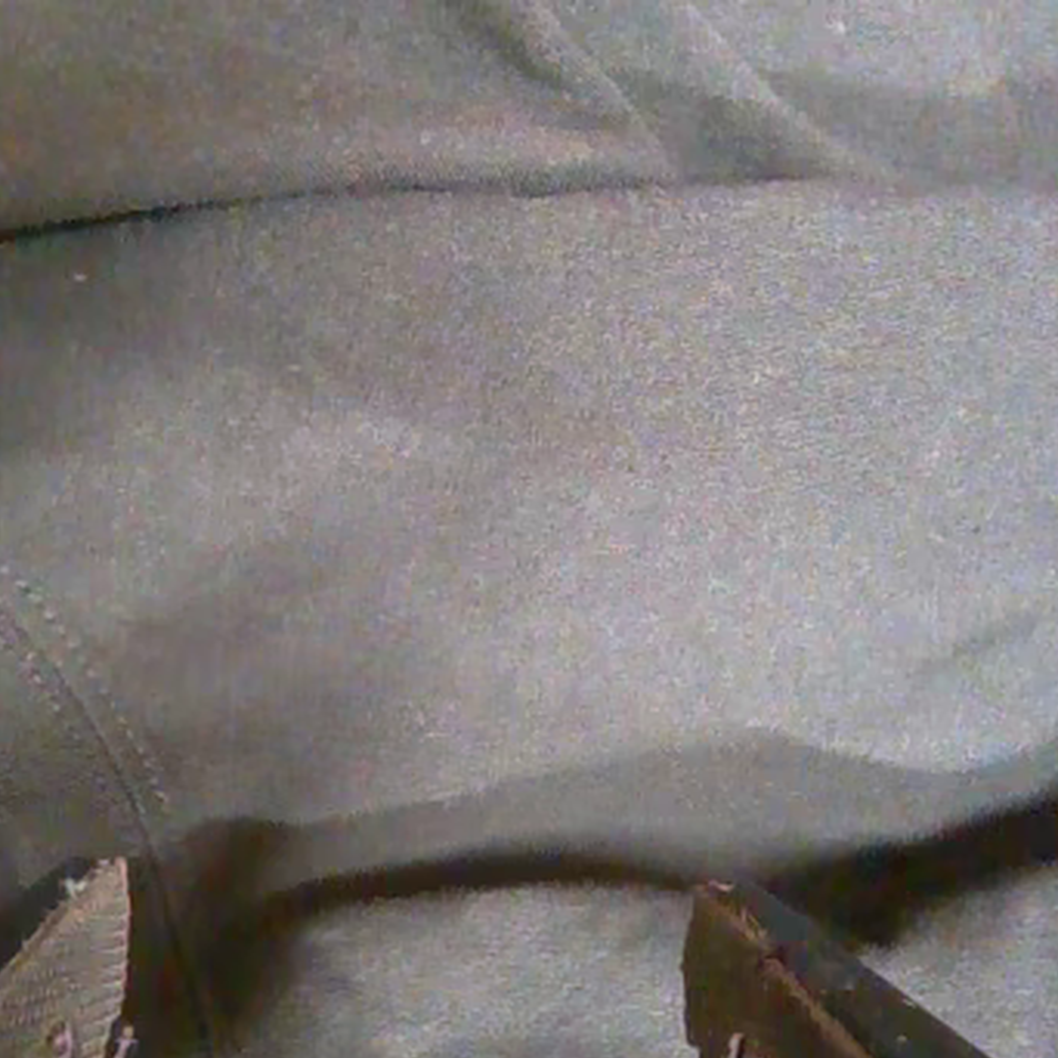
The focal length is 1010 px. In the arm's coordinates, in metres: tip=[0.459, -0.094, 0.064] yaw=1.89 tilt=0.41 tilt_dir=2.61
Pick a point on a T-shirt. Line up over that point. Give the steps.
T-shirt: at (462, 468)
Going straight down, the gripper lands at: (273, 687)
Error right in the picture ≈ 0.032 m
Error up in the picture ≈ 0.035 m
Picture right, in the arm's axes = (cos(yaw), sin(yaw)) = (cos(1.89), sin(1.89)) = (-0.314, 0.949)
Picture up, in the arm's axes = (-sin(yaw), cos(yaw)) = (-0.949, -0.314)
Move = error right × picture right + error up × picture up = 0.032 × (-0.314, 0.949) + 0.035 × (-0.949, -0.314) = (-0.043, 0.019) m
New position = tip + move = (0.459, -0.094) + (-0.043, 0.019) = (0.416, -0.075) m
Length of the move = √((-0.043)² + 0.019²) = 0.047 m
Lined up to begin with (within 0.02 m)? 0.047 ≥ 0.02, so no
